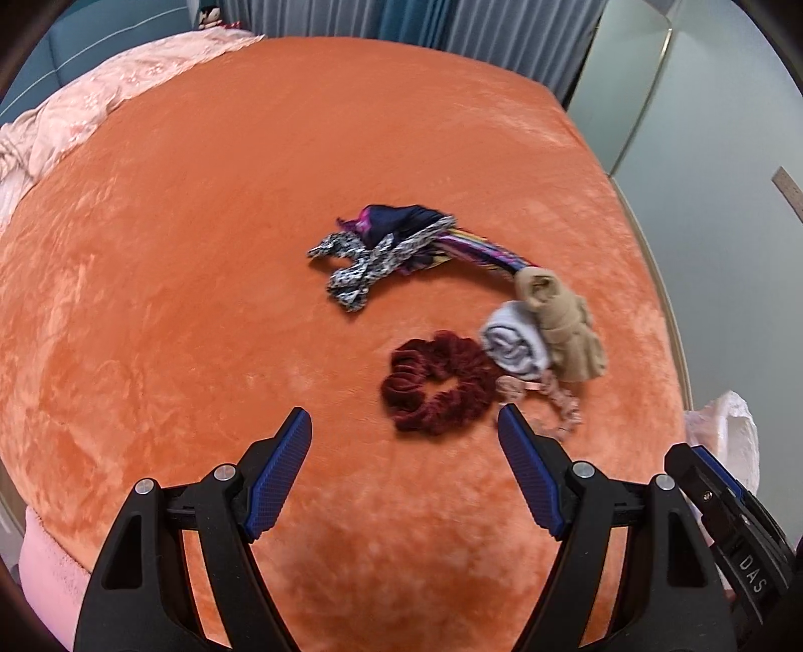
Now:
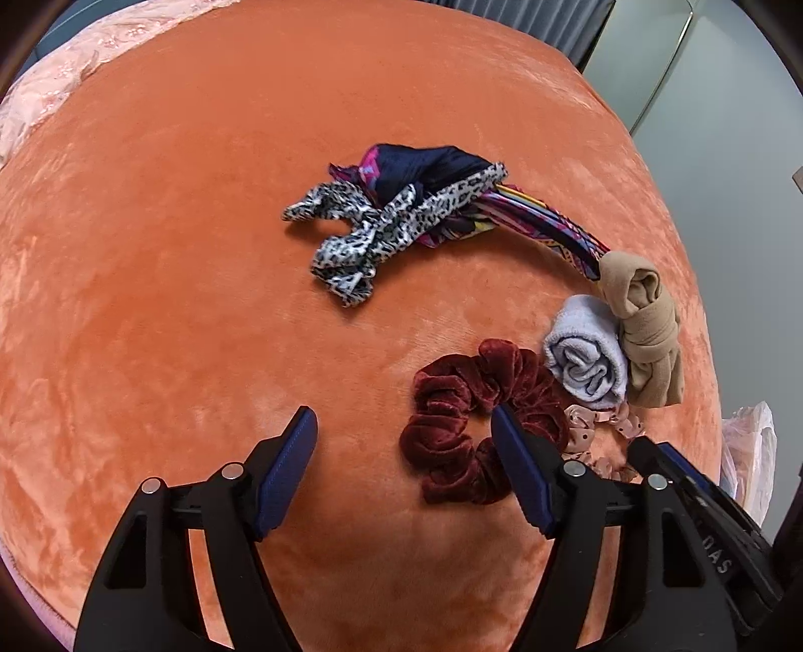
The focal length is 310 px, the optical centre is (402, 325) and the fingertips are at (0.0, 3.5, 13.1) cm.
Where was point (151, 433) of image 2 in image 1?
[213, 391]
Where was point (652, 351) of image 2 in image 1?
[558, 333]
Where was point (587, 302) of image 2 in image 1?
[513, 304]
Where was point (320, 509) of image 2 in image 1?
[328, 437]
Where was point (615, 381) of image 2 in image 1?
[534, 357]
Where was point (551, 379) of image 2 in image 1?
[485, 357]
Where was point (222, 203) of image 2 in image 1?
[261, 244]
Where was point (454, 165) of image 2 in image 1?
[419, 218]
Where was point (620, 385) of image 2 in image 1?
[539, 360]
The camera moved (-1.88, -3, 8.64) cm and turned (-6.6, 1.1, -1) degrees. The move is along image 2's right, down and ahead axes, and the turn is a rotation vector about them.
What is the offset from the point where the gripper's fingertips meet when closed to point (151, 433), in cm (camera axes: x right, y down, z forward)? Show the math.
Same point in image 1: (213, 391)
Lens distortion: too large to triangulate
Depth by eye: about 11.1 cm
Right of the camera: about -12.8 cm
Down from the camera: about 5.5 cm
From the fingertips = (right, down, depth) - fingertips = (-12.8, 5.5, 11.1) - (0.0, 3.5, 13.1) = (-12.8, 2.0, -2.0) cm
Would closing now pinch that exact spot? no
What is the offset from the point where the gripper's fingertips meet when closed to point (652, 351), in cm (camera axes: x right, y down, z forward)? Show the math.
Same point in image 1: (558, 333)
Lens distortion: too large to triangulate
Depth by eye: about 12.1 cm
Right of the camera: about 12.9 cm
Down from the camera: about 1.4 cm
From the fingertips = (right, down, depth) - fingertips = (12.9, 1.4, 12.1) - (0.0, 3.5, 13.1) = (12.9, -2.1, -1.0) cm
Would closing now pinch that exact spot? no
